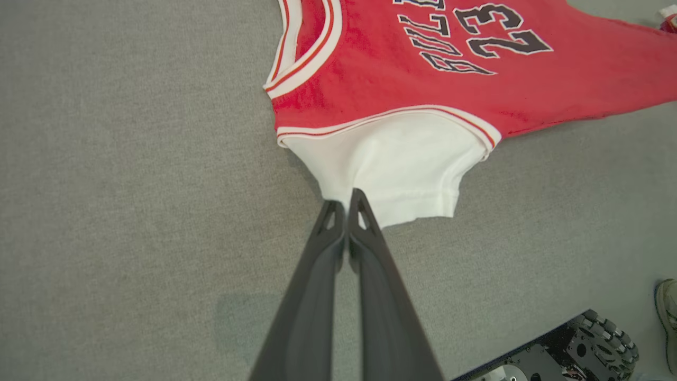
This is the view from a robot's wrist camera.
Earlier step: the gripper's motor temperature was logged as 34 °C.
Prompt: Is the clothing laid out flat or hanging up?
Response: Laid out flat

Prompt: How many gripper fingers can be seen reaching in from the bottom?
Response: Two

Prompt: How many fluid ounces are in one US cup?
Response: 8 fluid ounces

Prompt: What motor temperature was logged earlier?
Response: 34 °C

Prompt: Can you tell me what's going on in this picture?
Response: A dark two-fingered gripper is at the edge of a white sleeve on a red sports jersey laid out on a grey surface.

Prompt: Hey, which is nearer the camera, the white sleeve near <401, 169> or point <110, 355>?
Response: That's the white sleeve near <401, 169>.

